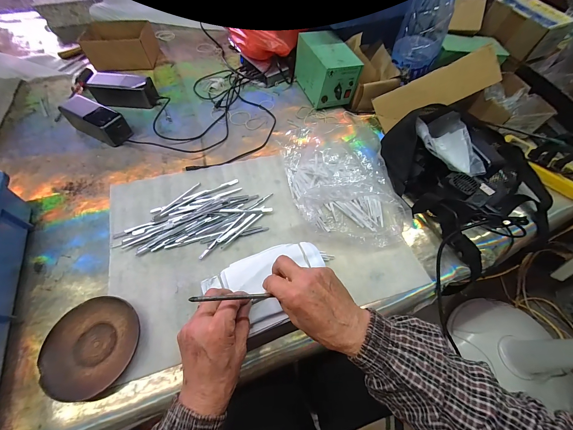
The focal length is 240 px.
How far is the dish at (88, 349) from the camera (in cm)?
31.3
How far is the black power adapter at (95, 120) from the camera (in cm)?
50.5
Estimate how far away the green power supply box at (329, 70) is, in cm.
58.0
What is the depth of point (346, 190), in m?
0.369
